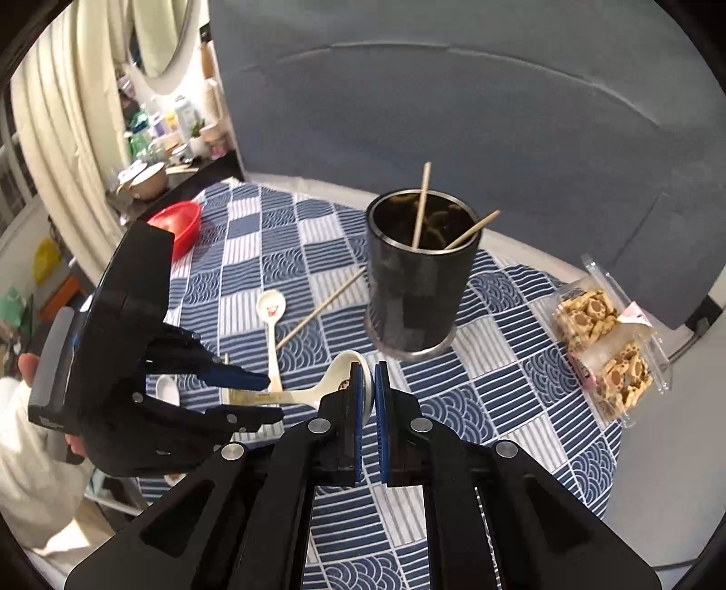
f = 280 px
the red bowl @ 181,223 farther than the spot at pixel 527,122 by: 15.4 centimetres
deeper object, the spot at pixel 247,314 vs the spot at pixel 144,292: The spot at pixel 247,314
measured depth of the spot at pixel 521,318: 34.9 centimetres
